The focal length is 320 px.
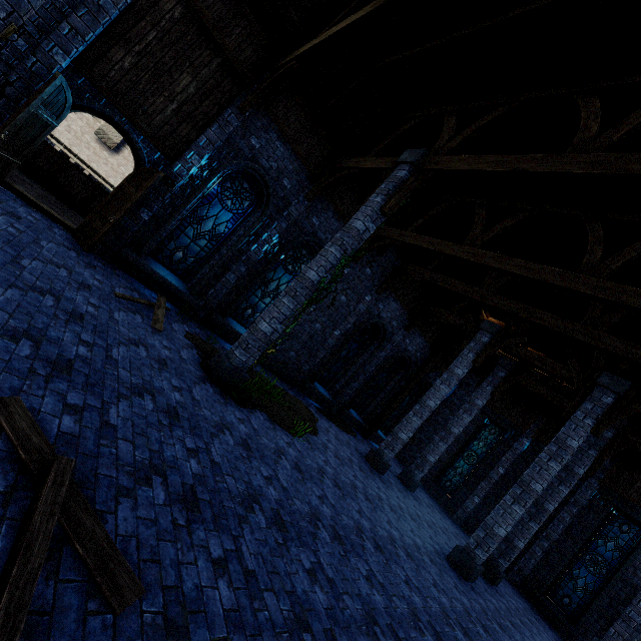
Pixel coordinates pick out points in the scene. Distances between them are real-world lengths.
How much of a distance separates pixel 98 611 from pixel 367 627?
3321 millimetres

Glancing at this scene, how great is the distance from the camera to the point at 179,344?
7.32m

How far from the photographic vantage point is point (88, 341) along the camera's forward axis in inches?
179

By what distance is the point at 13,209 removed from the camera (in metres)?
6.49

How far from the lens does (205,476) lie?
3984 millimetres

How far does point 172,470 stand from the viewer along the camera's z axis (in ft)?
11.9

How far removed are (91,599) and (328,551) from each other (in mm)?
3463

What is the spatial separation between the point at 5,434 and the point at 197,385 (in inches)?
144

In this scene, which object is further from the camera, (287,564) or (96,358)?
(96,358)

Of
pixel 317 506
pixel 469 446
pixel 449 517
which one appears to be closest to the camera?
pixel 317 506

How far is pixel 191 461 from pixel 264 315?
3.81 meters

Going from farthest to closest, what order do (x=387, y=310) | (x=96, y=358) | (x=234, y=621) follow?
(x=387, y=310) → (x=96, y=358) → (x=234, y=621)

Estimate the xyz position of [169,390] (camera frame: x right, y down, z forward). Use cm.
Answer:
(-241, 111, 513)

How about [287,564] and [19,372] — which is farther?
[287,564]

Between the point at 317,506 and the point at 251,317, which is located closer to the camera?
the point at 317,506

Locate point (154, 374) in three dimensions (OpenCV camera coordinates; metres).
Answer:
(-2.69, 0.87, 5.20)

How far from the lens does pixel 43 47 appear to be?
6457mm

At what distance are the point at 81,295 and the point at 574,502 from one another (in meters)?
19.5

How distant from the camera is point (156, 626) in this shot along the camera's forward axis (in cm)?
219

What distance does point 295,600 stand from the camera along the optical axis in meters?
3.38

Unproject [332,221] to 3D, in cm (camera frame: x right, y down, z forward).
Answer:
(40, -347, 1126)

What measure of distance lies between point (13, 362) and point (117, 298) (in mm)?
3853

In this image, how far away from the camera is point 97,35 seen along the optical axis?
6848 mm
